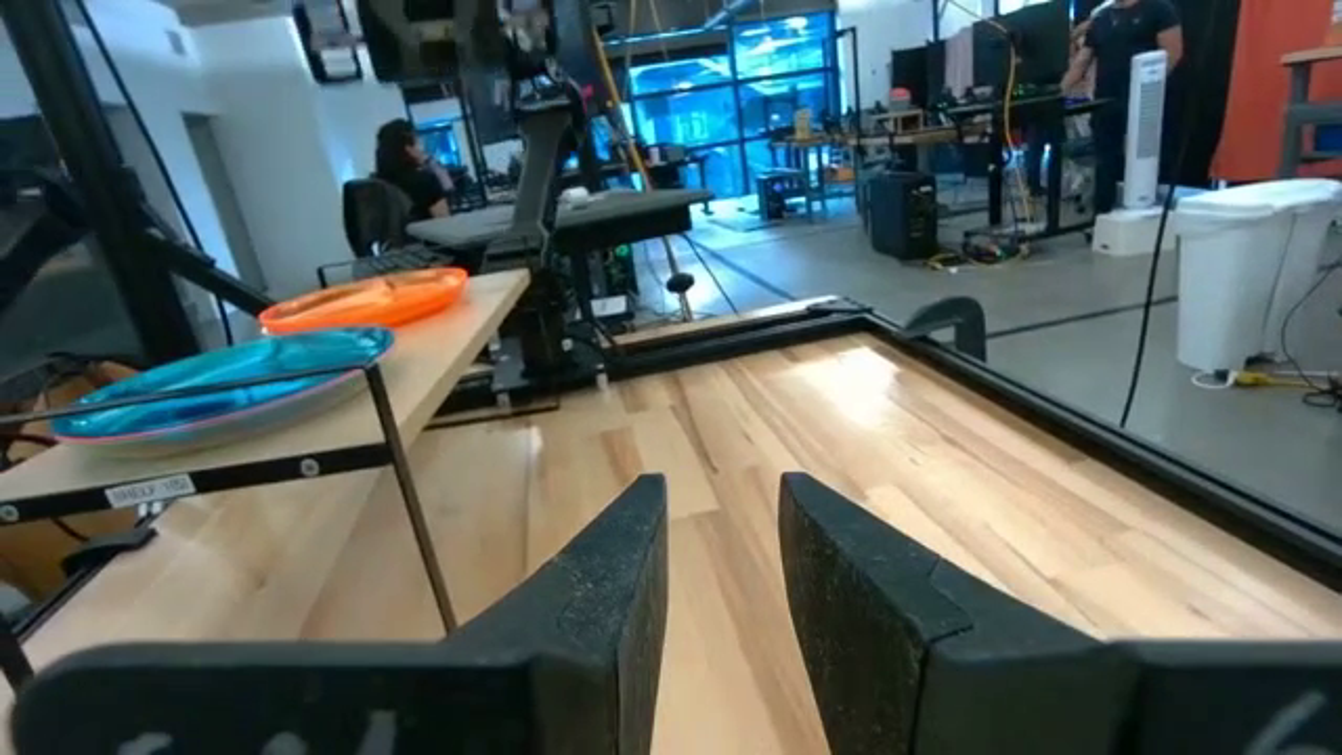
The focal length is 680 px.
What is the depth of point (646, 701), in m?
0.079
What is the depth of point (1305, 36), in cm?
351.2
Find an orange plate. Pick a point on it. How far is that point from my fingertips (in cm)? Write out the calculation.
Where the fingertips would meet: at (732, 496), depth ≈ 10.9 cm
Orange plate: at (370, 300), depth ≈ 52.9 cm
Ahead = object depth - fingertip depth = 52.9 - 10.9 = 42.0 cm
Right of the fingertips ≈ -24.2 cm
Down from the fingertips ≈ -8.0 cm
Total distance = √(ahead² + right² + down²) = √(42.0² + (-24.2)² + (-8.0)²) = 49.1 cm
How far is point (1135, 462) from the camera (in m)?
0.431
